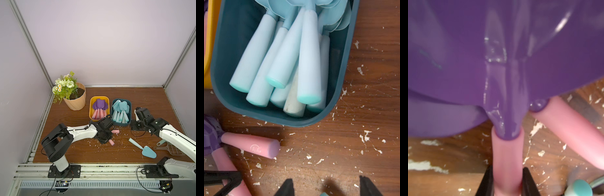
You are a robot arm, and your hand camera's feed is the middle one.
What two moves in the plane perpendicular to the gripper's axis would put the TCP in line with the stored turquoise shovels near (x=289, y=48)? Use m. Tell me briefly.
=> Correction is 0.043 metres left and 0.073 metres up.
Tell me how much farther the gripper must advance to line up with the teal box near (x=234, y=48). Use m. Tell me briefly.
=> 0.149 metres or so.
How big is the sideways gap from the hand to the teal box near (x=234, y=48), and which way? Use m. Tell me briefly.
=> Looks like 0.127 metres left.
